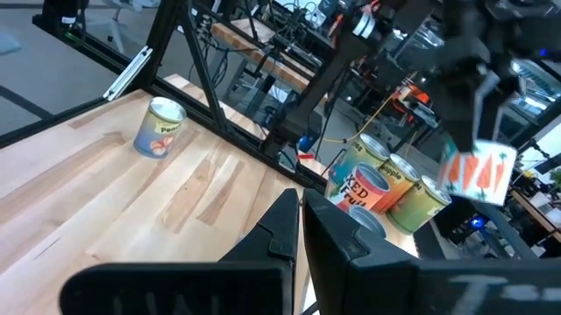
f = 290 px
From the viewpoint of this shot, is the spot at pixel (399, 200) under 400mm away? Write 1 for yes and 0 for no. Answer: 0
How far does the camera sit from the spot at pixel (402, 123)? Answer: 4328mm
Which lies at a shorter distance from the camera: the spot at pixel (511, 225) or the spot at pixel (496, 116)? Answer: the spot at pixel (496, 116)
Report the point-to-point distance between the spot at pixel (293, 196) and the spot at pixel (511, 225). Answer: 4095mm
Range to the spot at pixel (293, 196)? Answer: 99mm
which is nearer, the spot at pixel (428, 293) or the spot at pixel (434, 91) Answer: the spot at pixel (428, 293)
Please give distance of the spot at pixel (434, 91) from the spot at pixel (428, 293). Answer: 301mm
